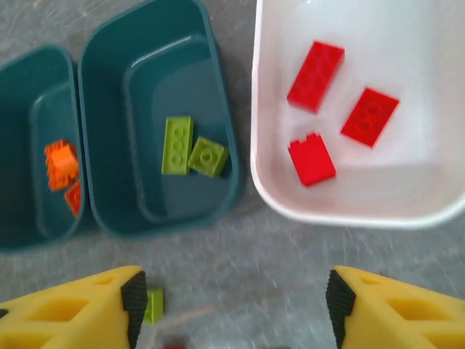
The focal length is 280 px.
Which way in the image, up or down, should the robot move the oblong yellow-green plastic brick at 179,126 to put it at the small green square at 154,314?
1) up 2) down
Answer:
2) down
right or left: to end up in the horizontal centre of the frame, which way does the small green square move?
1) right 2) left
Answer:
1) right
